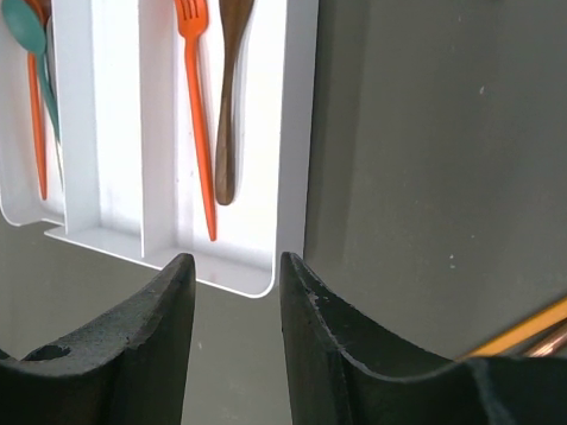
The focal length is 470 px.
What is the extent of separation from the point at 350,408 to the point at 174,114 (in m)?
0.281

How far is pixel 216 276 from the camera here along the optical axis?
11.36 inches

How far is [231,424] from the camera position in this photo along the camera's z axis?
0.343 m

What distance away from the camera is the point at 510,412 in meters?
0.033

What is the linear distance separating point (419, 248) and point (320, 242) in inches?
2.25

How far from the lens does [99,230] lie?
0.356m

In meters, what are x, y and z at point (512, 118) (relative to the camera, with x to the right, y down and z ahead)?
(0.107, -0.044, 0.224)

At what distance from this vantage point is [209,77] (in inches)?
11.42

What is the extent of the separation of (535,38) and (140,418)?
0.740ft

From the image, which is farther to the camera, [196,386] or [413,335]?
[196,386]

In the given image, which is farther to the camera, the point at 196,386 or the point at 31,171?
the point at 31,171

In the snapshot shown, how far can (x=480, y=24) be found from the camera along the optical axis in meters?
0.222

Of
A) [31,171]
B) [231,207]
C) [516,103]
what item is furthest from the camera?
[31,171]

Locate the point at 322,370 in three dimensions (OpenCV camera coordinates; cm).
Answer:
(0.6, 2.4, 7.2)

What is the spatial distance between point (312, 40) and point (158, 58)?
3.98 inches

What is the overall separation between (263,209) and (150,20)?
0.447 ft

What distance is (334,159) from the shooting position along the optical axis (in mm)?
269

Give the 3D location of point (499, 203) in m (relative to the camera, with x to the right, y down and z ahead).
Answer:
(0.105, -0.004, 0.234)

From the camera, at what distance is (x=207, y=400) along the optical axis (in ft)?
1.149

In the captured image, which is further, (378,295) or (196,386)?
(196,386)

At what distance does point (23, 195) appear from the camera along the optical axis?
15.14 inches

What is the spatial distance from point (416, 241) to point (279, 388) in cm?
14.1

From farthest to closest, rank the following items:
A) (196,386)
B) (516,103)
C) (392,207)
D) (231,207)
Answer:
(196,386) > (231,207) > (392,207) > (516,103)
